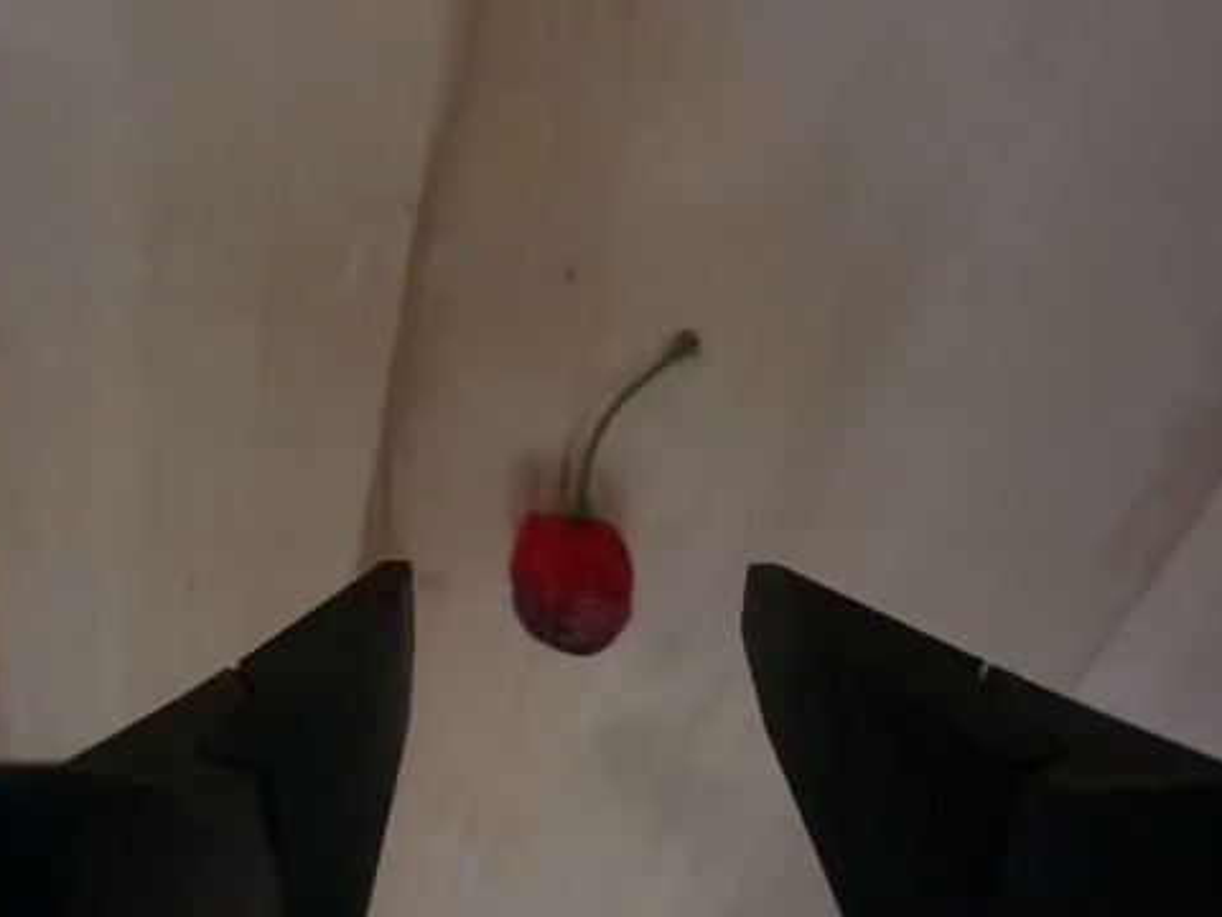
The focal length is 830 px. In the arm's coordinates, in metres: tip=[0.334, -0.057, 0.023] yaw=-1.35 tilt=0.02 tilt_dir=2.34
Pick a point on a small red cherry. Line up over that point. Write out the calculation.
Small red cherry: pixel (568, 559)
Where the gripper would land: (569, 522)
Error right in the image ≈ 0.000 m
Error up in the image ≈ -0.004 m
Image right, in the arm's axes = (cos(yaw), sin(yaw)) = (cos(-1.35), sin(-1.35)) = (0.219, -0.976)
Image up, in the arm's axes = (-sin(yaw), cos(yaw)) = (0.976, 0.219)
Move = error right * image right + error up * image up = 0.000 * (0.219, -0.976) + (-0.004) * (0.976, 0.219) = (-0.004, -0.001) m
Goal = tip + move = (0.334, -0.057) + (-0.004, -0.001) = (0.330, -0.058) m
Distance to move = sqrt((-0.004)^2 + (-0.001)^2) = 0.004 m
Lined up before moving (within 0.02 m)? 0.004 < 0.02, so yes
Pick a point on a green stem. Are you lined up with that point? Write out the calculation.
Green stem: pixel (683, 345)
Where the gripper would land: (569, 522)
Error right in the image ≈ 0.018 m
Error up in the image ≈ 0.029 m
Image right, in the arm's axes = (cos(yaw), sin(yaw)) = (cos(-1.35), sin(-1.35)) = (0.219, -0.976)
Image up, in the arm's axes = (-sin(yaw), cos(yaw)) = (0.976, 0.219)
Move = error right * image right + error up * image up = 0.018 * (0.219, -0.976) + 0.029 * (0.976, 0.219) = (0.032, -0.011) m
Goal = tip + move = (0.334, -0.057) + (0.032, -0.011) = (0.366, -0.068) m
Distance to move = sqrt(0.032^2 + (-0.011)^2) = 0.034 m
Lined up (within 0.02 m)? 0.034 >= 0.02, so no
